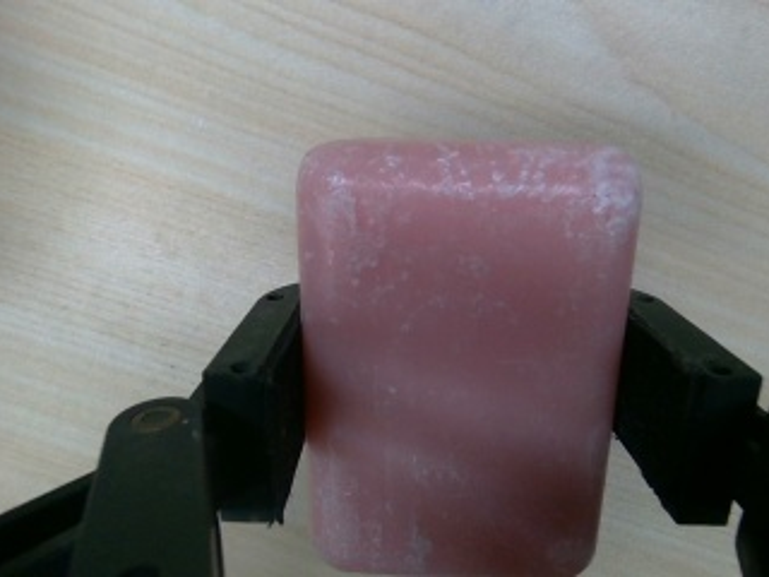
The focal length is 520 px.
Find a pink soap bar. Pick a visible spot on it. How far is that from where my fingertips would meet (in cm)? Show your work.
Where the fingertips would meet: pixel (449, 318), depth ≈ 11.2 cm
Pink soap bar: pixel (467, 239), depth ≈ 6.5 cm
Forward = object depth - fingertip depth = 6.5 - 11.2 = -4.7 cm
Right of the fingertips ≈ -0.1 cm
Down from the fingertips ≈ -1.3 cm
Straight-line distance = √(forward² + right² + down²) = √((-4.7)² + (-0.1)² + (-1.3)²) = 4.9 cm
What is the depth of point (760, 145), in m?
0.12
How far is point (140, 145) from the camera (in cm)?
12.4
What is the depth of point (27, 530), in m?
0.06
